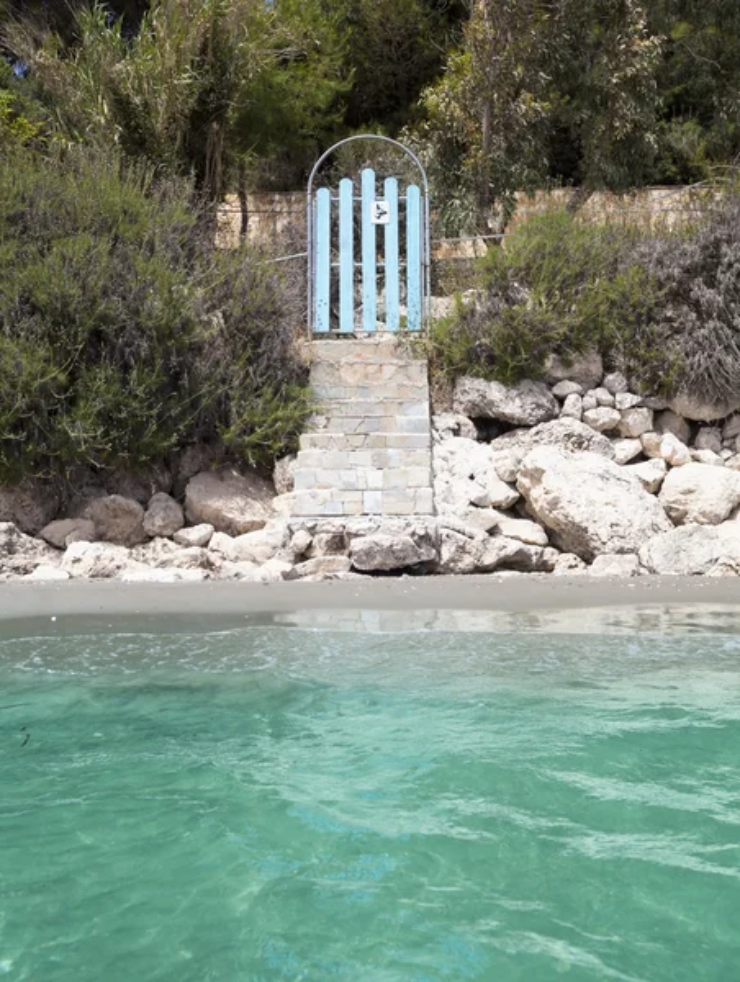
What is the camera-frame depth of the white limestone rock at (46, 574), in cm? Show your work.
Edge pixels: (23, 577), (70, 577)
Real span parallel to the image plane ≈ 33.8 cm
Apparent span = 70 - 23 = 47 px
Focal length ≈ 1030 px
Depth = focal length * real span / apparent span = 1030 * 33.8 / 47 = 740.7 cm
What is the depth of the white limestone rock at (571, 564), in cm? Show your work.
Edge pixels: (553, 567), (587, 566)
Real span parallel to the image plane ≈ 25.5 cm
Apparent span = sqrt((587 - 553)^2 + (567 - 566)^2) = 34 px
Depth = focal length * real span / apparent span = 1030 * 25.5 / 34 = 772.5 cm
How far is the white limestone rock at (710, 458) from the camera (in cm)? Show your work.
Edge pixels: (691, 454), (724, 459)
Real span parallel to the image plane ≈ 29.8 cm
Apparent span = sqrt((724 - 691)^2 + (459 - 454)^2) = 33 px
Depth = focal length * real span / apparent span = 1030 * 29.8 / 33 = 930.1 cm
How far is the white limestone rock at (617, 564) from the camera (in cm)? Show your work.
Edge pixels: (587, 568), (640, 567)
Real span parallel to the image plane ≈ 38.3 cm
Apparent span = sqrt((640 - 587)^2 + (568 - 567)^2) = 53 px
Depth = focal length * real span / apparent span = 1030 * 38.3 / 53 = 744.3 cm
